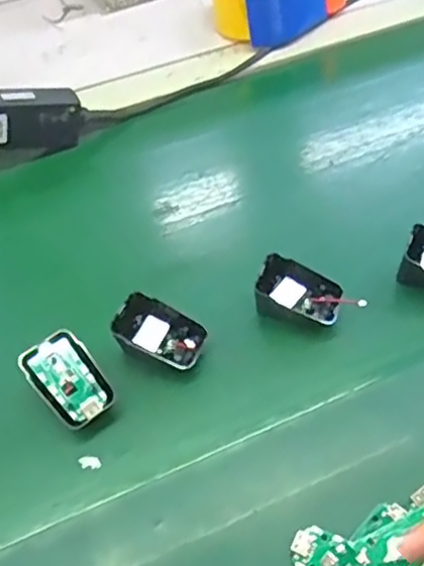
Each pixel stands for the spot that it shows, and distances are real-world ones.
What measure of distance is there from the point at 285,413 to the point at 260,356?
5.1 cm

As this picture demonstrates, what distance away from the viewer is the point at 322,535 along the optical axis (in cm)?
41.4

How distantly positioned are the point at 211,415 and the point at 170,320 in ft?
0.265

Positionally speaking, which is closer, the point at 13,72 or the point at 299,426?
the point at 299,426

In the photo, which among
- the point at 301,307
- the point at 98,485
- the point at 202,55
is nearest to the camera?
the point at 98,485

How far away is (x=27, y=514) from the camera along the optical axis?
451 mm

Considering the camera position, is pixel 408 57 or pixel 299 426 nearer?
pixel 299 426

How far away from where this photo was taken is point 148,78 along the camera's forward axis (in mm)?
764

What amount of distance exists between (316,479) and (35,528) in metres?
0.193

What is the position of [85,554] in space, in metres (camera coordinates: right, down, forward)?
(-0.082, 0.177, 0.422)

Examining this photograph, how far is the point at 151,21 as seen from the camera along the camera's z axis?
0.822 m

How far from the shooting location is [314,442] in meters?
0.454

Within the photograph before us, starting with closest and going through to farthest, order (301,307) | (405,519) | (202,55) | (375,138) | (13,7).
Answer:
1. (405,519)
2. (301,307)
3. (375,138)
4. (202,55)
5. (13,7)

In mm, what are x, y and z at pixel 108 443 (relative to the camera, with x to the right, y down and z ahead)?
(-76, 119, 482)

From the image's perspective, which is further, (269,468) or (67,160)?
(67,160)

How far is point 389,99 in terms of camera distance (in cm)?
70.8

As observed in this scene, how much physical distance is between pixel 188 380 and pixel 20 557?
172mm

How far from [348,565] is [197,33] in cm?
63.8

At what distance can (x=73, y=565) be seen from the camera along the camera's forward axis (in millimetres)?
418

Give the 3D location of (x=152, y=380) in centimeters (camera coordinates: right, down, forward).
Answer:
(-4.6, 7.7, 51.4)

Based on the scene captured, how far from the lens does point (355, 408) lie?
46.6 cm

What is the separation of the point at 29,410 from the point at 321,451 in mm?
226

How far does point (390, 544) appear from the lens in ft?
1.297
